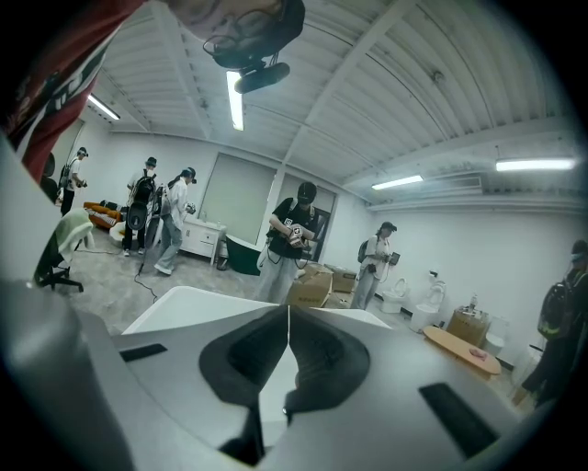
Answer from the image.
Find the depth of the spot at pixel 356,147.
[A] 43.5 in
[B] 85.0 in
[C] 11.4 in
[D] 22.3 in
[B]
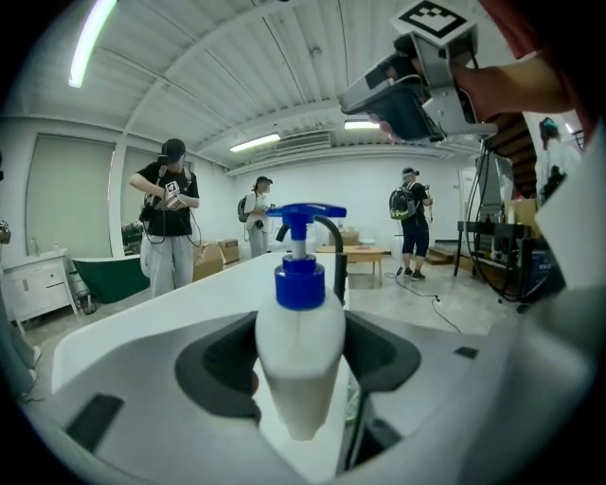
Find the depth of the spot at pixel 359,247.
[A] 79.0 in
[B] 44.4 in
[A]
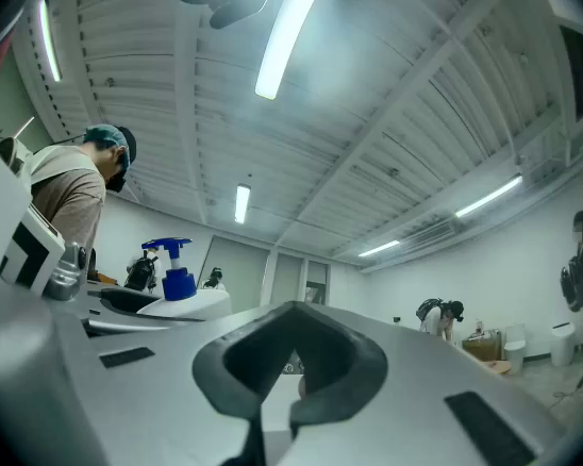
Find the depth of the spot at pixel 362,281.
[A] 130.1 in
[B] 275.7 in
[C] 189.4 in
[C]
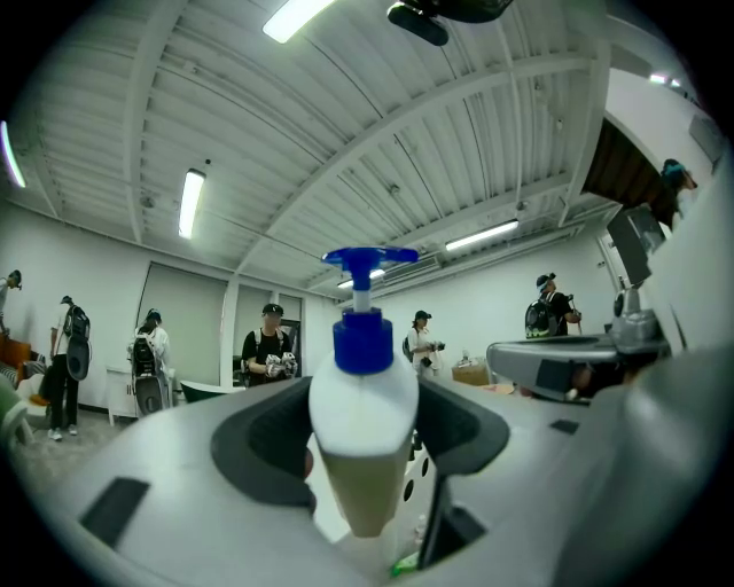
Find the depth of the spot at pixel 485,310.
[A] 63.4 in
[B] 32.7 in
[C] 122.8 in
[C]
